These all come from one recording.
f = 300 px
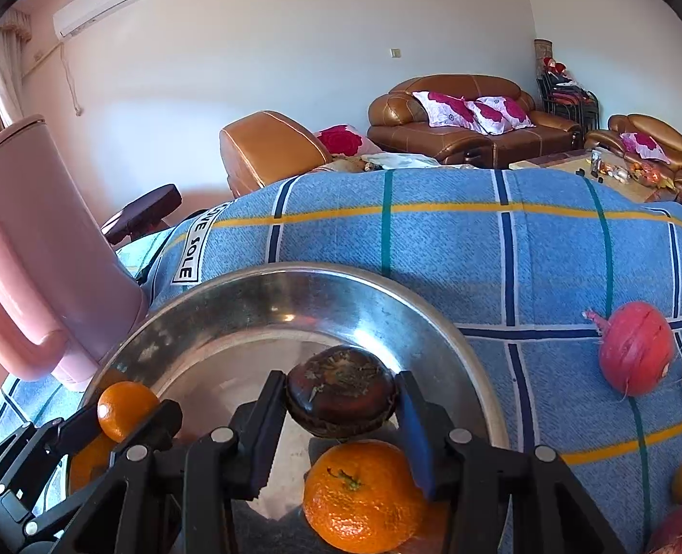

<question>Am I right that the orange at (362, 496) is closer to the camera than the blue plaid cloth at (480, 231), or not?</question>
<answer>Yes</answer>
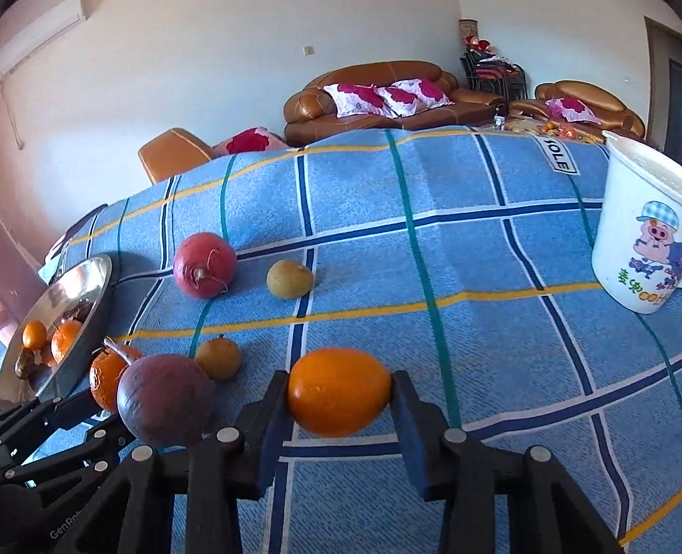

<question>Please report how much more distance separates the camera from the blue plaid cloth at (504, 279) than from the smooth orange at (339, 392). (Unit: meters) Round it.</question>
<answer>0.07 meters.</answer>
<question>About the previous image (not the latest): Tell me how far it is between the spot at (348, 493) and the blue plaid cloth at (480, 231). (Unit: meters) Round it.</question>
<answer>Best guess: 0.16 meters.</answer>
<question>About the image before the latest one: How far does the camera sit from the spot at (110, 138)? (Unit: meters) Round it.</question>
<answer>1.46 meters from the camera.</answer>
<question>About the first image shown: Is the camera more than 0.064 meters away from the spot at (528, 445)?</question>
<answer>Yes</answer>
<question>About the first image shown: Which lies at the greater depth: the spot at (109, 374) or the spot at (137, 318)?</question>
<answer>My answer is the spot at (137, 318).</answer>
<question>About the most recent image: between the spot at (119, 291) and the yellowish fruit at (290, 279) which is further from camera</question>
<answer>Probably the spot at (119, 291).</answer>
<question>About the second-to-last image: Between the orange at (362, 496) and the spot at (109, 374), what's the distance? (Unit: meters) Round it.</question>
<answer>Roughly 0.17 meters.</answer>
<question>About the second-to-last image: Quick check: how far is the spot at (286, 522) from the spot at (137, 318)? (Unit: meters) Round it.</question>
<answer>Roughly 0.22 meters in a straight line.</answer>
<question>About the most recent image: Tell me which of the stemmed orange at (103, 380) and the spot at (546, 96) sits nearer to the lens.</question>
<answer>The stemmed orange at (103, 380), it seems.</answer>
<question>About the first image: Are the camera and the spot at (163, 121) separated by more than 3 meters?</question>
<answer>No</answer>
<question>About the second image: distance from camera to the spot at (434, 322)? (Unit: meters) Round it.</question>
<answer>Roughly 0.16 meters.</answer>
